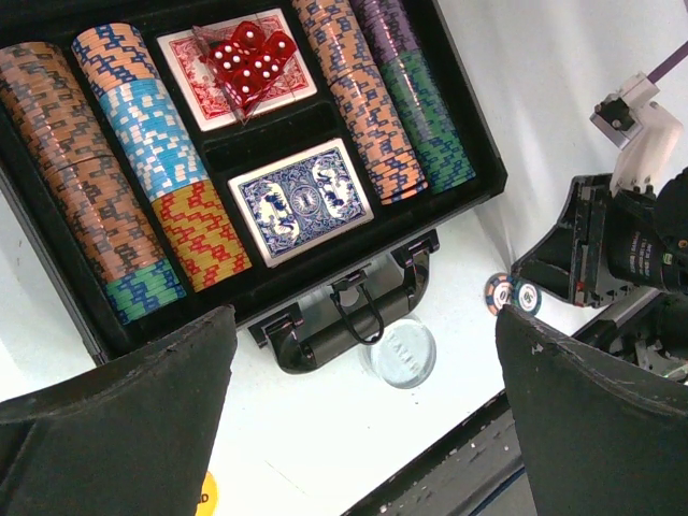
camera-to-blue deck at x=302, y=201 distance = 33 cm
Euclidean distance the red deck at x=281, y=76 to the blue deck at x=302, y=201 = 9 cm
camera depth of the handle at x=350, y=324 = 34 cm
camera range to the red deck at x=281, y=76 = 33 cm
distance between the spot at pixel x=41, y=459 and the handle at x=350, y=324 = 28 cm
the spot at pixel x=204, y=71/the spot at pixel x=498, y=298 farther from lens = the spot at pixel x=498, y=298
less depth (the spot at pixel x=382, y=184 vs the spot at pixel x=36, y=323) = the spot at pixel x=36, y=323
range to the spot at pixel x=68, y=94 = 27 cm
